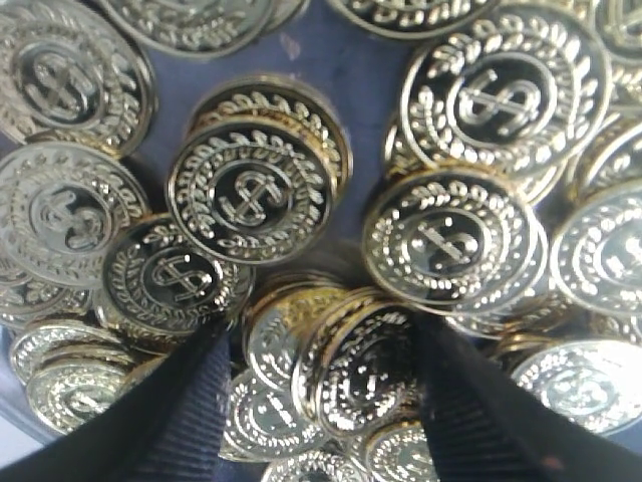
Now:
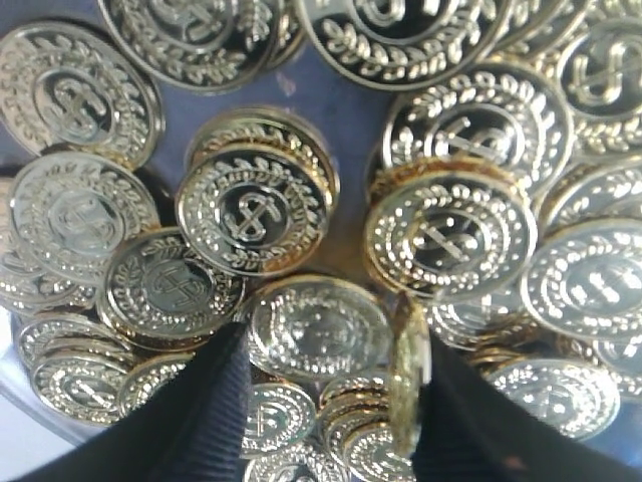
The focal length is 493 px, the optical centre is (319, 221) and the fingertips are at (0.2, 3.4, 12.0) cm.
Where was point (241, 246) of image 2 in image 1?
[238, 231]
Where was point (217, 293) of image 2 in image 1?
[223, 286]
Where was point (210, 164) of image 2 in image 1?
[203, 140]
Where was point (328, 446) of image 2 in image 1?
[348, 451]
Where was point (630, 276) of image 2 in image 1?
out of view
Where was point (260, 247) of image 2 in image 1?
[259, 232]
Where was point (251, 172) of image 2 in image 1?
[248, 148]
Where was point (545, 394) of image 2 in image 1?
[582, 380]
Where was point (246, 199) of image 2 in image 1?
[243, 178]
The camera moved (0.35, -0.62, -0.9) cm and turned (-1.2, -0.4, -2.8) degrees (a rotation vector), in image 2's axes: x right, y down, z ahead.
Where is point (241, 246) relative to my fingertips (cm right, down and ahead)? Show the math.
In image 1: (238, 231)
Lens distortion: small
Corrected for the turn = (238, 231) rotated by (1.2, 0.4, 2.8) degrees = (241, 217)
Disparity in y = 217 − 246 = -29 px
Pixels from centre = 217 − 221 = -4 px
Depth = (focal length × move down − pixels from centre × move ahead) / disparity = (493 × (-0.62) − (-4) × (-0.9)) / (-29) = (-305.66 − 3.6) / (-29) = -309.26 / (-29) = 10.7 cm
Right of the camera = (x − centre x) × depth / focal length = (241 − 319) × 10.7 / 493 = -1.7 cm
Down from the camera = (y − centre y) × depth / focal length = (246 − 221) × 10.7 / 493 = 0.5 cm
From the fingertips = (right, down, depth) − fingertips = (-1.7, 0.5, 10.7) − (0.2, 3.4, 12.0) = (-1.9, -2.9, -1.3) cm
If I closed now, would that point be between the fingertips? no
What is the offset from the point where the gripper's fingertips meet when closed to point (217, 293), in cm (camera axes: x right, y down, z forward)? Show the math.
In image 1: (223, 286)
Lens distortion: small
Corrected for the turn = (223, 286) rotated by (1.2, 0.4, 2.8) degrees = (224, 271)
Disparity in y = 271 − 293 = -22 px
Pixels from centre = 271 − 221 = 50 px
Depth = (focal length × move down − pixels from centre × move ahead) / disparity = (493 × (-0.62) − 50 × (-0.9)) / (-22) = (-305.66 − (-45)) / (-22) = -260.66 / (-22) = 11.8 cm
Right of the camera = (x − centre x) × depth / focal length = (217 − 319) × 11.8 / 493 = -2.4 cm
Down from the camera = (y − centre y) × depth / focal length = (293 − 221) × 11.8 / 493 = 1.7 cm
From the fingertips = (right, down, depth) − fingertips = (-2.4, 1.7, 11.8) − (0.2, 3.4, 12.0) = (-2.6, -1.7, -0.2) cm
If I closed now, would that point be between the fingertips? maybe
